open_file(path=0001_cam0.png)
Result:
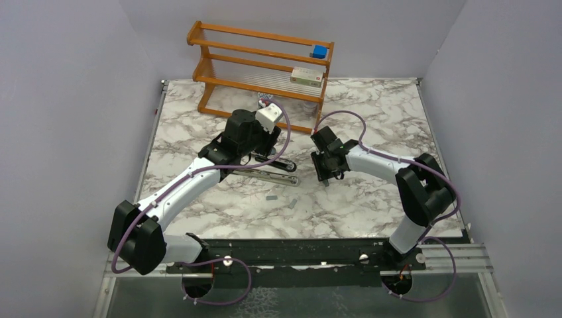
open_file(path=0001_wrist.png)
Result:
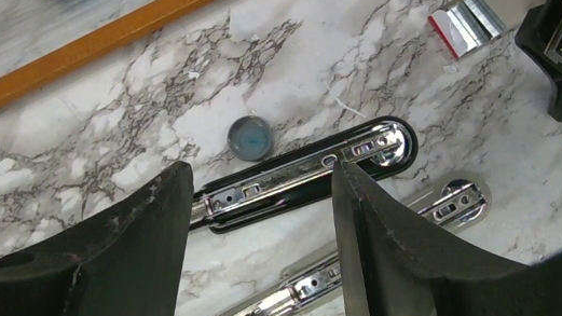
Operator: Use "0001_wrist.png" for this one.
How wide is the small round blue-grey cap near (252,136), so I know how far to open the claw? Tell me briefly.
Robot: Approximately 3.3 centimetres.
